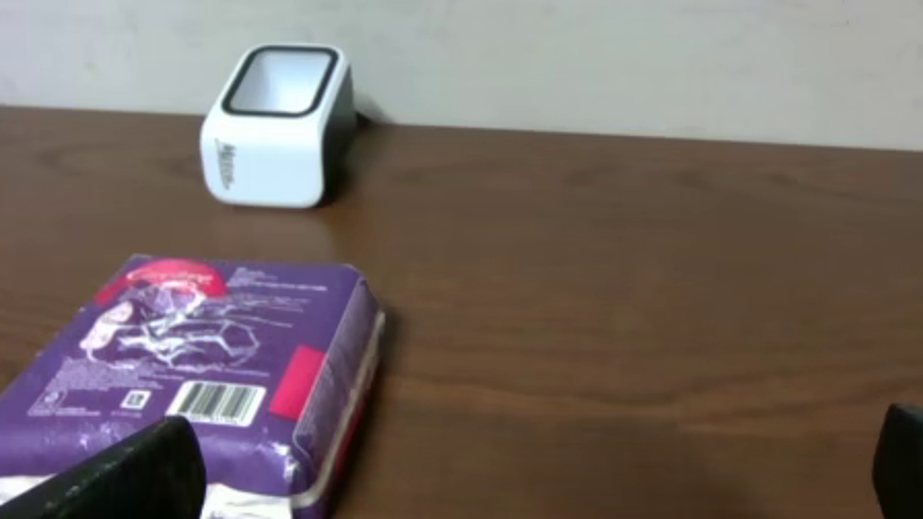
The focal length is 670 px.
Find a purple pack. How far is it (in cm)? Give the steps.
Position in the image: (229, 344)
Edges: (19, 378), (361, 403)
Span in the image = sqrt((361 - 19)**2 + (403 - 378)**2) = 343 px
Real span ~ 13.0 cm
Distance = focal length * real span / span in the image = 670 * 13.0 / 343 = 25.4 cm
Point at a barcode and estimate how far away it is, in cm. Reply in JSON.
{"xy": [219, 404], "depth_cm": 24.1}
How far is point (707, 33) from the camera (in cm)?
53.6
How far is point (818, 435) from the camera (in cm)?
30.7
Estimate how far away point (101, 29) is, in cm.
58.3
